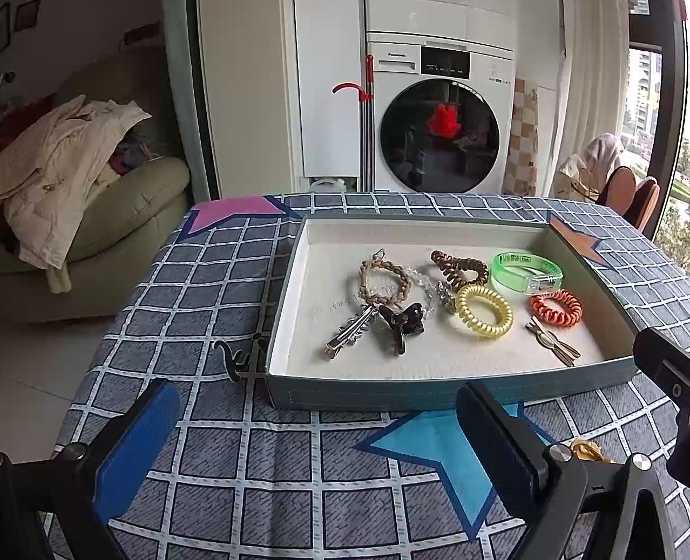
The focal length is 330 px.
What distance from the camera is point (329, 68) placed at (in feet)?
3.537

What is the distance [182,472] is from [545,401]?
24.3cm

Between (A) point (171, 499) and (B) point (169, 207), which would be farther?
(B) point (169, 207)

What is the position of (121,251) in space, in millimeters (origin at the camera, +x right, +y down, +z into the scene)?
(-618, -84, 776)

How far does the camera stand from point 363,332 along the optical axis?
24.9cm

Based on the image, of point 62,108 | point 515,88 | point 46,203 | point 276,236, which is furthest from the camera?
point 515,88

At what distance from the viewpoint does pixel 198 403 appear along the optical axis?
0.198 meters

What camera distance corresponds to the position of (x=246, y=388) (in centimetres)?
20.6

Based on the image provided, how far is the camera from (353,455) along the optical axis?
0.565 feet

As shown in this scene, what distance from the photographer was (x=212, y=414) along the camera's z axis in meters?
0.189

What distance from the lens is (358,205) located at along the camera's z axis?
446mm

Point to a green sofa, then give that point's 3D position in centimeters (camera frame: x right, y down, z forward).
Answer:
(97,229), at (-66.6, -14.2, 71.5)

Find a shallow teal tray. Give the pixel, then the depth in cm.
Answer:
(449, 391), 17.9 cm

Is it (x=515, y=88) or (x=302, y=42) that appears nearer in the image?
(x=302, y=42)

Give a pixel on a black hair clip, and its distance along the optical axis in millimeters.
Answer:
[242, 356], 229 millimeters

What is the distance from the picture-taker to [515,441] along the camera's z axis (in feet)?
0.232

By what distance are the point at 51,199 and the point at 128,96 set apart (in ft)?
2.039

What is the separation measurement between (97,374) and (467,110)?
1.361 metres

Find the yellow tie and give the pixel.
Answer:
(583, 450)

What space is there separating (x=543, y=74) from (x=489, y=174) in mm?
616

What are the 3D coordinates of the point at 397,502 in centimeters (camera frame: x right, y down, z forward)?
(3.0, 11.7, 14.7)
